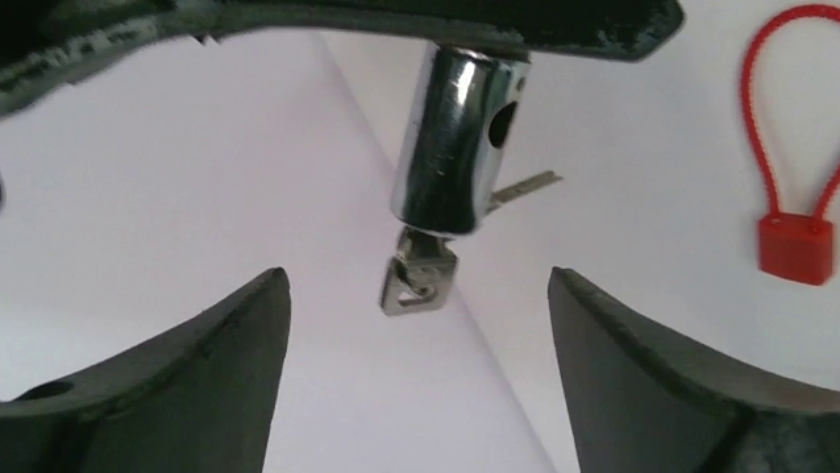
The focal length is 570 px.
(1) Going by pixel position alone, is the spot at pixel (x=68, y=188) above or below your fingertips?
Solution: above
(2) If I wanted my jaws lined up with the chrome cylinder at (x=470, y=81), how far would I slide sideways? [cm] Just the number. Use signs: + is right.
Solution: +1
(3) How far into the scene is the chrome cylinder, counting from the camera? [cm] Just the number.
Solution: 11
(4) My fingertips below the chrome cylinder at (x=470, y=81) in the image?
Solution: yes
